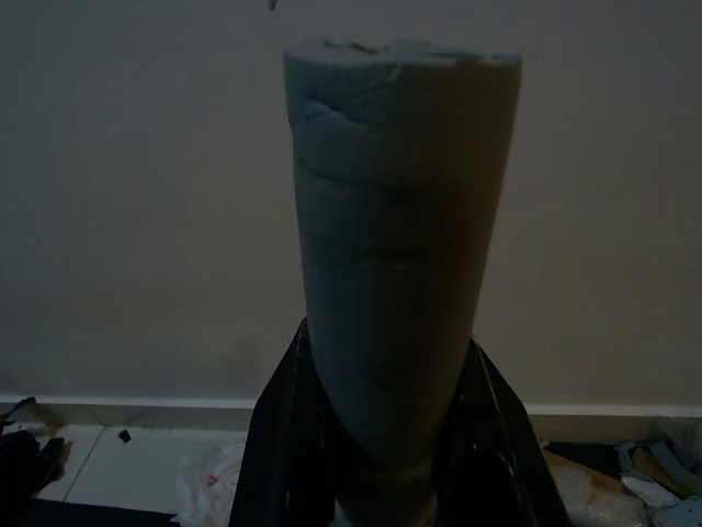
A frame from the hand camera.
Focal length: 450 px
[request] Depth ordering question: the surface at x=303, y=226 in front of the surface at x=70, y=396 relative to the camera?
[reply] Yes.
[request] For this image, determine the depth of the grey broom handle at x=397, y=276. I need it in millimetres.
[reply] Roughly 56 millimetres.
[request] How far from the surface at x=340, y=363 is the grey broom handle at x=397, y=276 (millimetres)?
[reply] Roughly 16 millimetres.
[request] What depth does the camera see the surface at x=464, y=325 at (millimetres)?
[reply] Roughly 63 millimetres.
